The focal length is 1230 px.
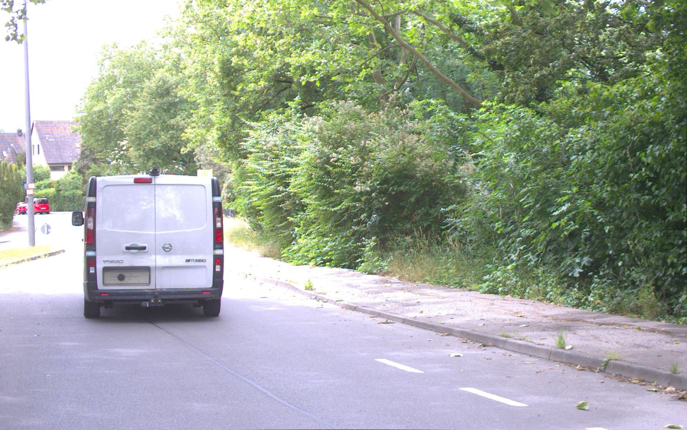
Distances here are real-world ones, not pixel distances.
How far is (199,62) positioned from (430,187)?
60.2 feet

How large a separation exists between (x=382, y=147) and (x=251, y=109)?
1197 centimetres

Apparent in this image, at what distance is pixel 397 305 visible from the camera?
17.7m

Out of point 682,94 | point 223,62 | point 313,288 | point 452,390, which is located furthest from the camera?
point 223,62

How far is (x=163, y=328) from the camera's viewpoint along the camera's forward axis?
15569mm

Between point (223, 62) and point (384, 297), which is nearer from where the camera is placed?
point (384, 297)

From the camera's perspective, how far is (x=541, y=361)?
12009 mm

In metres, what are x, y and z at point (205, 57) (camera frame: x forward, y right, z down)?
(40.67, -4.50, -5.05)

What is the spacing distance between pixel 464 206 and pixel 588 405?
49.0ft

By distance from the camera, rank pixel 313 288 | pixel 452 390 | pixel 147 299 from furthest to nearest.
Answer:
1. pixel 313 288
2. pixel 147 299
3. pixel 452 390

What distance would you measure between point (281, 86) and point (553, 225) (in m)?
19.6

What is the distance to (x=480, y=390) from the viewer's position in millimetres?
10131

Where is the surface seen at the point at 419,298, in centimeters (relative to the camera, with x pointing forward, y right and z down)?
(1838, 118, 131)

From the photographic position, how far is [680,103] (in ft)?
45.8

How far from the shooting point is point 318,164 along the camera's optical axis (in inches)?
1074

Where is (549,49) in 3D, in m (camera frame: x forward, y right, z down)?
(19.68, 3.35, -2.57)

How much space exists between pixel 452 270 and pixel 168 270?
22.5 ft

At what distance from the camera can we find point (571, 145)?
16.2 meters

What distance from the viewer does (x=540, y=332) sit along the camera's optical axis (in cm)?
1345

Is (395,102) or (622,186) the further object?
(395,102)

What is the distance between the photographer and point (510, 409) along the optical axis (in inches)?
364

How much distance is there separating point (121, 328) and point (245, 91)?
2058cm

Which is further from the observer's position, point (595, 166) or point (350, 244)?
point (350, 244)
